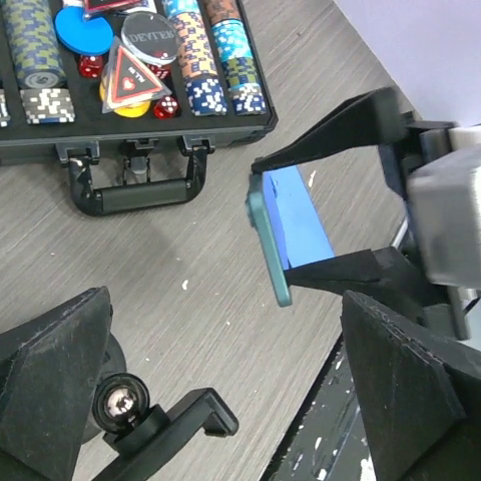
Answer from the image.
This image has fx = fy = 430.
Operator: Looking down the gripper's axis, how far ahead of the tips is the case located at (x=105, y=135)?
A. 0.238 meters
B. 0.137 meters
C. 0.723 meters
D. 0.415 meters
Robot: A
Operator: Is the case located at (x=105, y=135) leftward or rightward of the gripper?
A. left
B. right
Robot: A
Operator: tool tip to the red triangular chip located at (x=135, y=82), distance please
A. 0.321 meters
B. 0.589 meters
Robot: A
